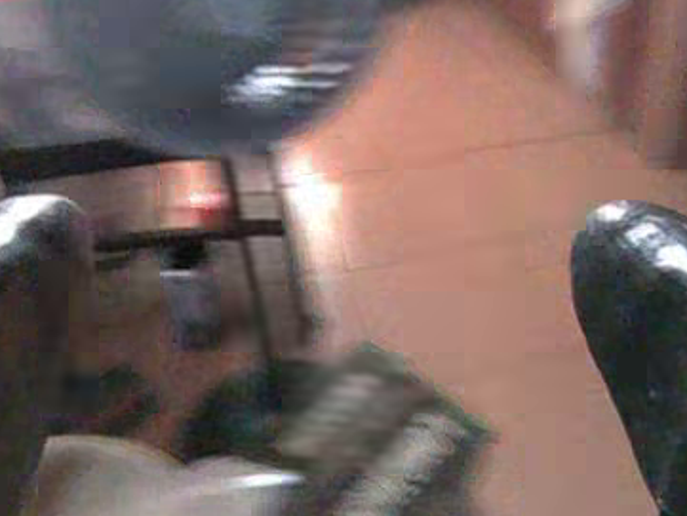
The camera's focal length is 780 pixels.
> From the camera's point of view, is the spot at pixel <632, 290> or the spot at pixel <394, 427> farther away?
the spot at pixel <394, 427>
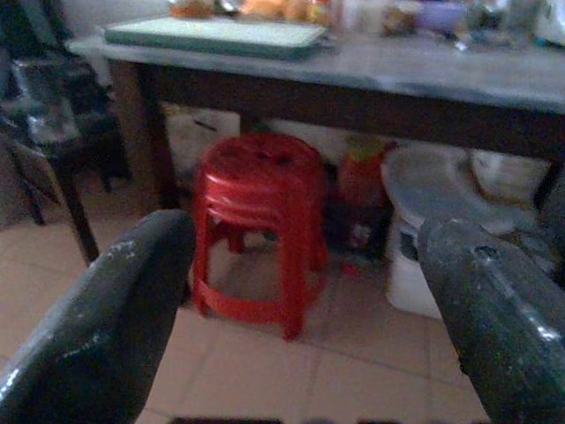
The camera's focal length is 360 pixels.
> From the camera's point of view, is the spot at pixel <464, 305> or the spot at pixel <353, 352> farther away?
the spot at pixel <353, 352>
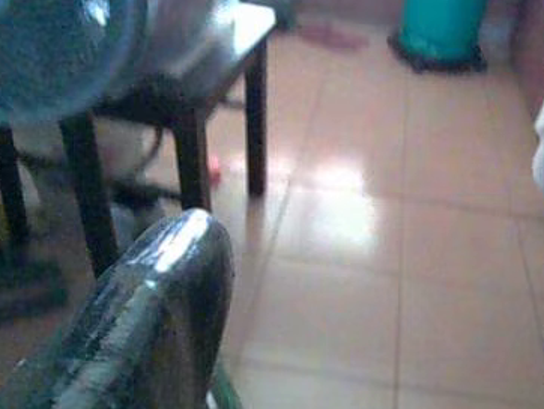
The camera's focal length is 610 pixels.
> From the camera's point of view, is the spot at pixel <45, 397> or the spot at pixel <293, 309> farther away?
the spot at pixel <293, 309>
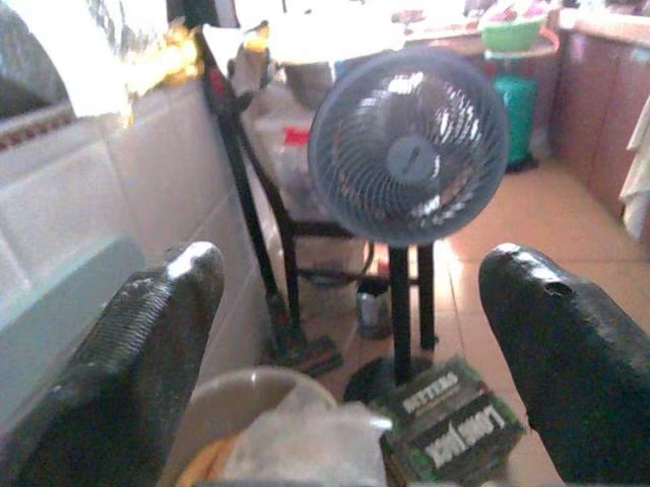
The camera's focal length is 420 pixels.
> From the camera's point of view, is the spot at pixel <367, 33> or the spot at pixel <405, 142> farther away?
the spot at pixel <367, 33>
